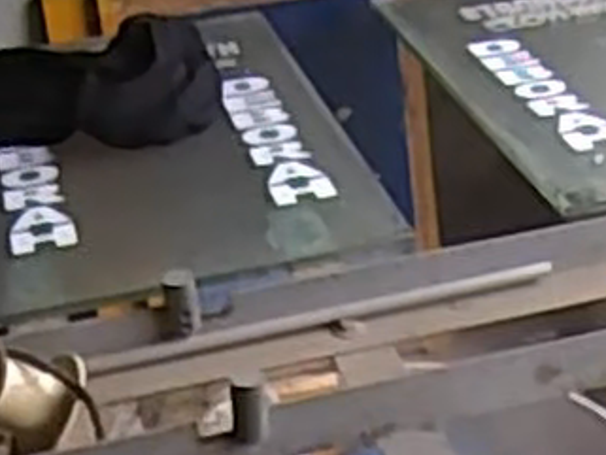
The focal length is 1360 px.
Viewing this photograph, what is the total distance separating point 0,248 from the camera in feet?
4.405

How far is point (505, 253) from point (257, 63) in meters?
0.612

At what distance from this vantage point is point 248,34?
1814mm

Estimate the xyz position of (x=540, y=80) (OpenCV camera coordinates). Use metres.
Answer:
(0.278, -0.172, 1.588)

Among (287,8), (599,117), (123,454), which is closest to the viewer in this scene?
(123,454)

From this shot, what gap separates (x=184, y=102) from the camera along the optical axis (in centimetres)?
153.0

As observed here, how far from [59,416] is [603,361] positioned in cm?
41.4

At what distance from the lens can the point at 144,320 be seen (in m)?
1.116

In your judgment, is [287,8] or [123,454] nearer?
[123,454]

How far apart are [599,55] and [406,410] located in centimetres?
77.1

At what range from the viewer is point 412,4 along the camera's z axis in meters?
1.884

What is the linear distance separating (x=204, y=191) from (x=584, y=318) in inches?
16.51

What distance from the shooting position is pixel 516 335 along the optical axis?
119.3cm

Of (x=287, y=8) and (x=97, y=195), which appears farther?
(x=287, y=8)

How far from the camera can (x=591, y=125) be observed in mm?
1460

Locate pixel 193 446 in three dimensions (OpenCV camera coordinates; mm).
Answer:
(-79, 158, 990)

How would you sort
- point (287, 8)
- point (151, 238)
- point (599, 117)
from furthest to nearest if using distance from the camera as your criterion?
point (287, 8)
point (599, 117)
point (151, 238)

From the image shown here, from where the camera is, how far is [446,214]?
276.6 cm

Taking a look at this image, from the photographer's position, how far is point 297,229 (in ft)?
4.333

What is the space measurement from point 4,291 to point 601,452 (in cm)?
95.1

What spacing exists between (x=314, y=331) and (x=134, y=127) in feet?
1.441

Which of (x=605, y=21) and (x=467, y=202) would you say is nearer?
(x=605, y=21)

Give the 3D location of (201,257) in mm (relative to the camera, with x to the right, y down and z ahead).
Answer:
(-96, 28, 1286)
